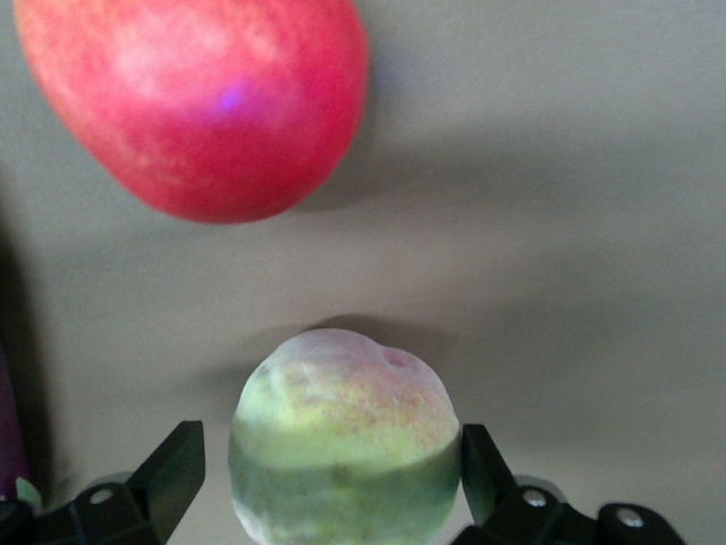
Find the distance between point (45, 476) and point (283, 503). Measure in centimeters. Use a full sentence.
A straight line from point (45, 476) to point (283, 503) would be 14.8 centimeters long.
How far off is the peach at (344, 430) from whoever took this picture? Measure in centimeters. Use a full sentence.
Measured from the camera, the peach at (344, 430) is 12.5 centimeters away.
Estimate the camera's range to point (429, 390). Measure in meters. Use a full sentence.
In this image, the depth of point (429, 390) is roughly 0.144 meters.
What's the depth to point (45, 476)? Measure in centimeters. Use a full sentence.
The camera is separated from point (45, 476) by 20.0 centimeters.
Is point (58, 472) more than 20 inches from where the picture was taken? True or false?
False
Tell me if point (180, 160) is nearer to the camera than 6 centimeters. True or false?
False
